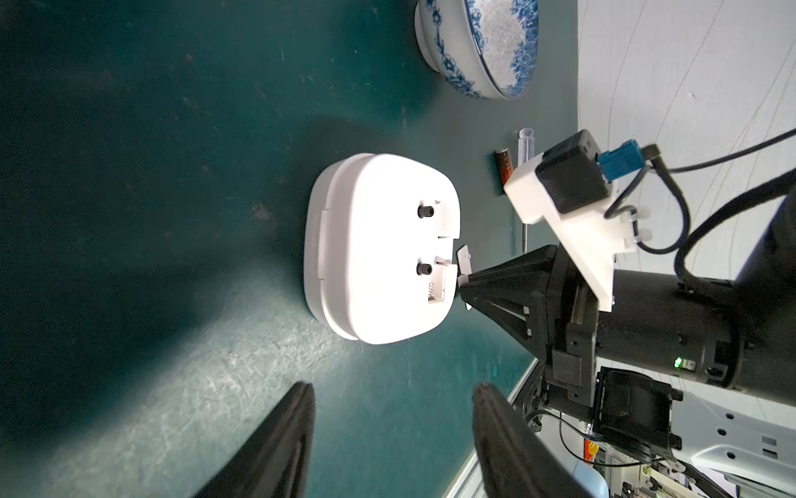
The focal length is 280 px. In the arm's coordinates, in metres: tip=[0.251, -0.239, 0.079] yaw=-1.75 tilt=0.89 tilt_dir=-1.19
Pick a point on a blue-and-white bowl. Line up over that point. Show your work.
Blue-and-white bowl: at (457, 35)
Going straight down, the gripper lands at: (298, 343)
Offset right in the image ≈ 0.069 m
Offset up in the image ≈ 0.153 m
Image right, in the arm's axes = (cos(yaw), sin(yaw)) = (cos(-1.75), sin(-1.75)) = (-0.178, -0.984)
Image up, in the arm's axes = (-sin(yaw), cos(yaw)) = (0.984, -0.178)
Move = offset right · image right + offset up · image up = 0.069 · (-0.178, -0.984) + 0.153 · (0.984, -0.178) = (0.138, -0.095) m
Target = tip + move = (0.251, -0.239) + (0.138, -0.095) = (0.389, -0.334) m
Distance to move = √(0.138² + (-0.095)²) = 0.168 m
Lined up before moving (within 0.02 m)? 0.168 ≥ 0.02, so no
